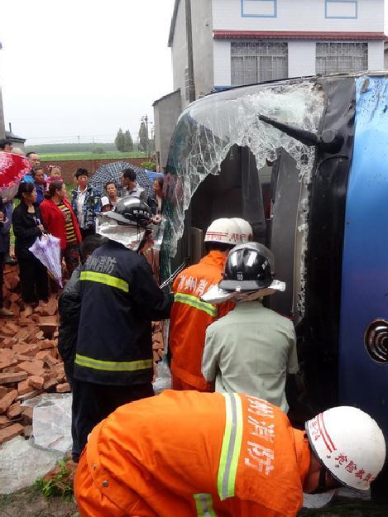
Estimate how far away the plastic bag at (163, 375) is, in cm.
421.1
